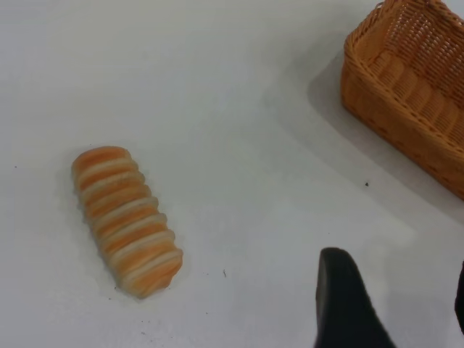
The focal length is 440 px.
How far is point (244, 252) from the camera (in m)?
0.448
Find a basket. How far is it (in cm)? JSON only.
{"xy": [403, 72], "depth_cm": 62.2}
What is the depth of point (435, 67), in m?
0.606
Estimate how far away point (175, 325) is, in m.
0.399
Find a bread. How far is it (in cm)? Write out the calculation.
Position in the image: (134, 238)
Opposite edges: (94, 149), (158, 288)
Size in pixels = √((158 - 94)² + (288 - 149)²) = 153 px
Real size ≈ 14.1 cm
Depth = focal length · real size / size in pixels = 440 · 14.1 / 153 = 40.5 cm
